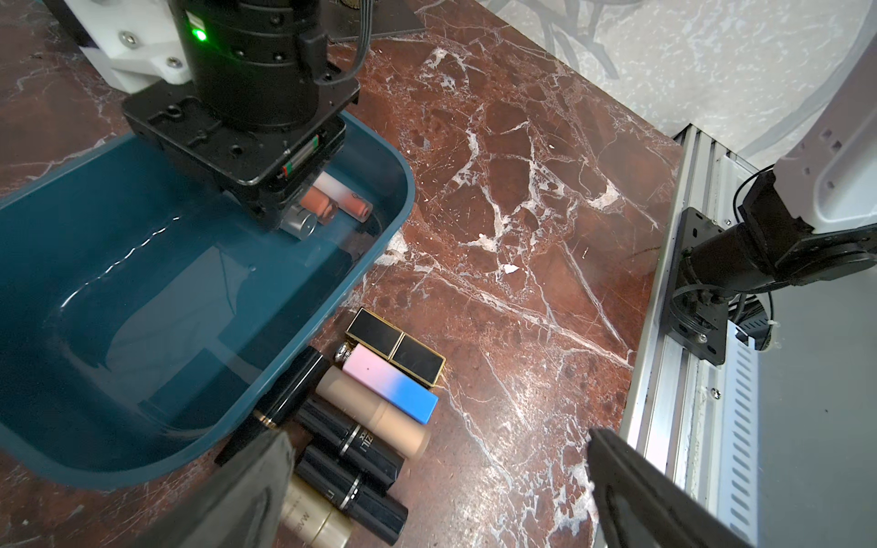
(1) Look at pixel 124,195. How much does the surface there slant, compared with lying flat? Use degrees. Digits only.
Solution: 85
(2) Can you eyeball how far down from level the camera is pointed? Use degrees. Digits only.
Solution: 60
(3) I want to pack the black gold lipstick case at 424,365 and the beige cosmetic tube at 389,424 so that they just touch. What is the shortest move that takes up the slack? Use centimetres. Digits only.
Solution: 2.2
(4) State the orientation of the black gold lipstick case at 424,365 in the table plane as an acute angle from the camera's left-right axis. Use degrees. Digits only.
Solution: 28
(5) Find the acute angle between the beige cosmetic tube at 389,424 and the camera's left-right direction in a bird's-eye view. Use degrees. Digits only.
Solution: 30
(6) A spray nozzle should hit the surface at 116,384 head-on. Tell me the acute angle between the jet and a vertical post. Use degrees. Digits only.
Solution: 1
